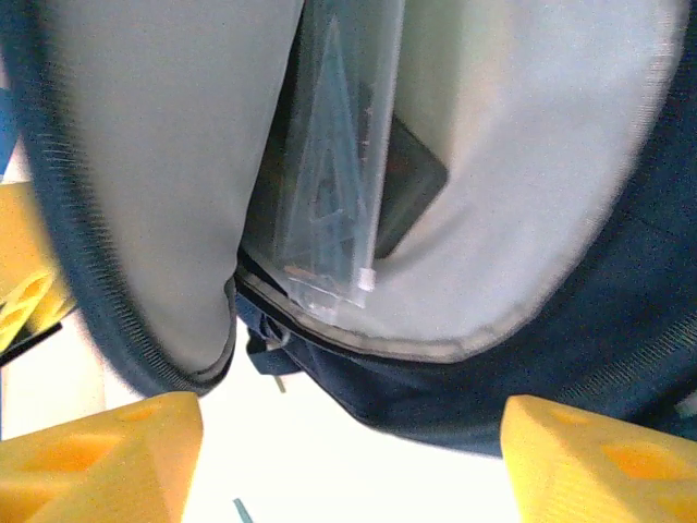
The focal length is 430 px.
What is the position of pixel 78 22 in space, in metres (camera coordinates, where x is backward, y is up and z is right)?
(-0.113, 0.064, -0.071)

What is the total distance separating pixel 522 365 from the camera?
191mm

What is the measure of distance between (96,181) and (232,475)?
39.2 centimetres

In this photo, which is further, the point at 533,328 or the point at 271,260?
the point at 271,260

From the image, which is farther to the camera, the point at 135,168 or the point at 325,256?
the point at 325,256

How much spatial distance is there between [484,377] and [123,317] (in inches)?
6.18

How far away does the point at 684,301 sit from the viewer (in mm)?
146

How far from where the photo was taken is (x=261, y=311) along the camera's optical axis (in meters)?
0.283

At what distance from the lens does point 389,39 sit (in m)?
0.202

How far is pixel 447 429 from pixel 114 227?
0.166 metres

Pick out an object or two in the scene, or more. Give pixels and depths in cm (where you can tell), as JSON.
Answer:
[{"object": "clear plastic packet", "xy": [338, 196]}, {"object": "bag", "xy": [545, 360], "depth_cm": 18.3}]

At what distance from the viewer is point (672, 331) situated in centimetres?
14.6

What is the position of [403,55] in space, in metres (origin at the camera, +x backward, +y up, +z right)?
(-0.205, 0.099, 0.027)

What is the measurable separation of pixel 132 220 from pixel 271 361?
22.0 centimetres

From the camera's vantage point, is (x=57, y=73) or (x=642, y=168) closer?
(x=57, y=73)

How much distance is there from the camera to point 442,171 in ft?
0.709

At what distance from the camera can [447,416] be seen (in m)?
0.205

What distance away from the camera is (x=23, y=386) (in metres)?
0.695
